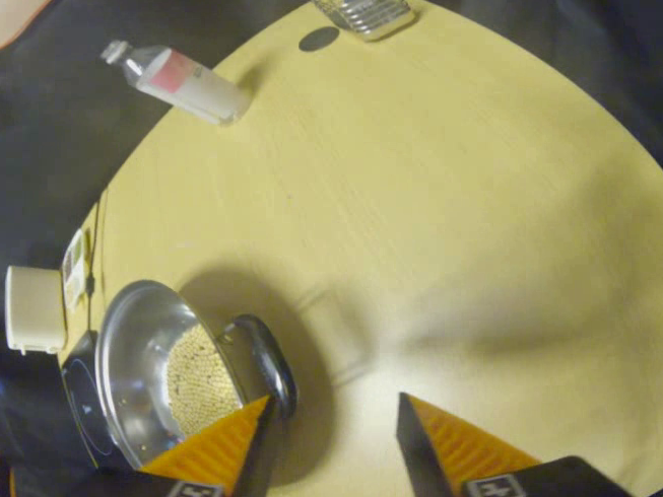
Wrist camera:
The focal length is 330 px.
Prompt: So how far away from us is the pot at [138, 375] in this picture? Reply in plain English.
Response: The picture puts the pot at [138, 375] at a depth of 309 millimetres.

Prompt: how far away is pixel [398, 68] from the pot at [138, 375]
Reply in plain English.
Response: Measured in 3D, the distance from the pot at [138, 375] to pixel [398, 68] is 465 millimetres.

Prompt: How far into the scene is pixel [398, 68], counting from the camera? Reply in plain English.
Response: The range from the camera to pixel [398, 68] is 258 millimetres.

